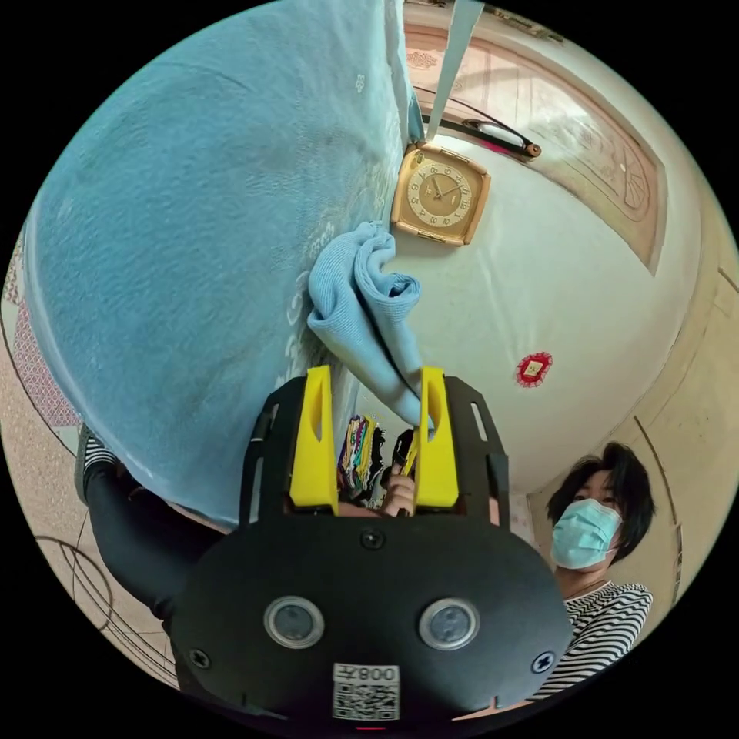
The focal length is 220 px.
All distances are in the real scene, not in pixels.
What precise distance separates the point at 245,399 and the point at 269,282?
7.6 centimetres

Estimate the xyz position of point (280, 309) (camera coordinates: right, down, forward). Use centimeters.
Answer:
(-6.6, -4.8, 14.2)

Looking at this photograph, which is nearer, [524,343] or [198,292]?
[198,292]

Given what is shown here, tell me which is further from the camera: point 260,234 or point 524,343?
point 524,343

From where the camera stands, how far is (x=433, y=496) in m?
0.063

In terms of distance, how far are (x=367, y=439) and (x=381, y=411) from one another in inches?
14.21

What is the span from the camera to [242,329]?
0.344 feet

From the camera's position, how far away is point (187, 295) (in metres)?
0.062

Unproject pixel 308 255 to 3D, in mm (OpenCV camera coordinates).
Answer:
(-53, -101, 160)

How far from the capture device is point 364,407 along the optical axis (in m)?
1.627

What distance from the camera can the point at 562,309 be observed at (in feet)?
3.128

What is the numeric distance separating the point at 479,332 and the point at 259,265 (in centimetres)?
125.5

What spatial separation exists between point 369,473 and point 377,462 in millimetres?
86

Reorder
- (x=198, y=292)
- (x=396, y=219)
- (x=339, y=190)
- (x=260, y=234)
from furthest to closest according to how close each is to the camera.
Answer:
(x=396, y=219)
(x=339, y=190)
(x=260, y=234)
(x=198, y=292)

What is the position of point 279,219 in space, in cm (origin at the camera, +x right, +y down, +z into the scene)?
(-5.5, -9.2, 10.0)

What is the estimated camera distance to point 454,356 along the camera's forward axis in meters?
1.257

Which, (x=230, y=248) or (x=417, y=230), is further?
(x=417, y=230)

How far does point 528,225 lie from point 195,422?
1.313m

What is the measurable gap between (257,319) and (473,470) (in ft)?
0.441

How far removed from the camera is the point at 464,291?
1.009 metres

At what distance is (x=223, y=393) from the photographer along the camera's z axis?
10.4 cm

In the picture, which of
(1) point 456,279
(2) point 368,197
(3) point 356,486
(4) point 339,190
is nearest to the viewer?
(4) point 339,190

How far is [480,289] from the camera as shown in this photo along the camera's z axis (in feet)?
3.245
